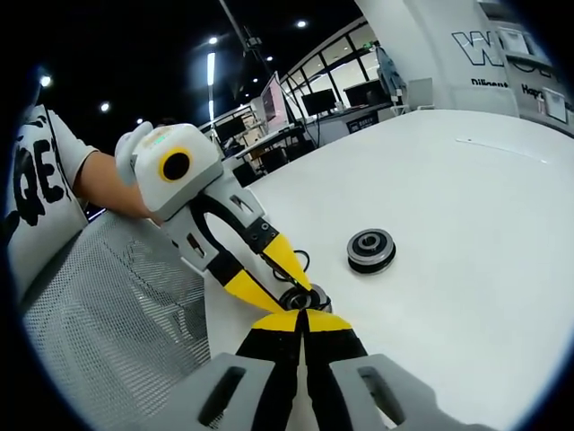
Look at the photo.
Can you tell how far the spot at pixel x=396, y=110 is from the camera in mm? Around 1802 mm.
How far is it from the spot at pixel x=396, y=110 over to the spot at pixel x=155, y=303 in mm? Around 2598 mm.
Say whether the spot at pixel x=282, y=221 sits closer to the lens than the spot at pixel x=198, y=144 does. No.
